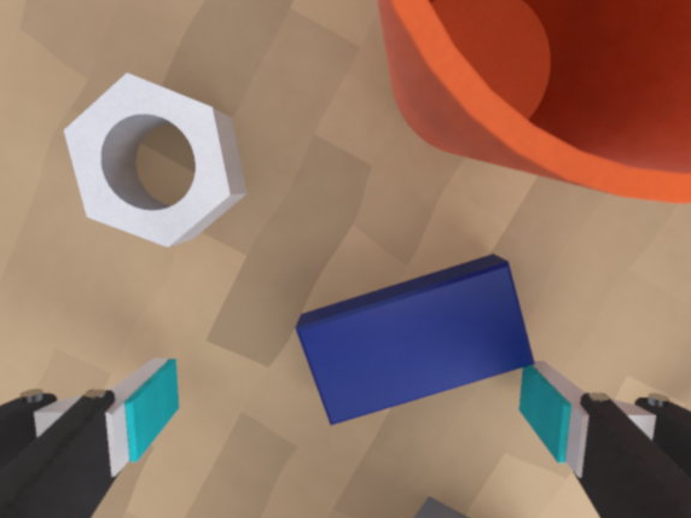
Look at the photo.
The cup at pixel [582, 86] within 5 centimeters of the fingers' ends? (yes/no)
no

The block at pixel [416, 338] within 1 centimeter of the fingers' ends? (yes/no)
no

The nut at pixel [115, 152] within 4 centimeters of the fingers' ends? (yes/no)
no

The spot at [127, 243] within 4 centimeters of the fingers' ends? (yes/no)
no

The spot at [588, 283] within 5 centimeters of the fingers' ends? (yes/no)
no

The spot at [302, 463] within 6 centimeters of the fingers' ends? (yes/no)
yes

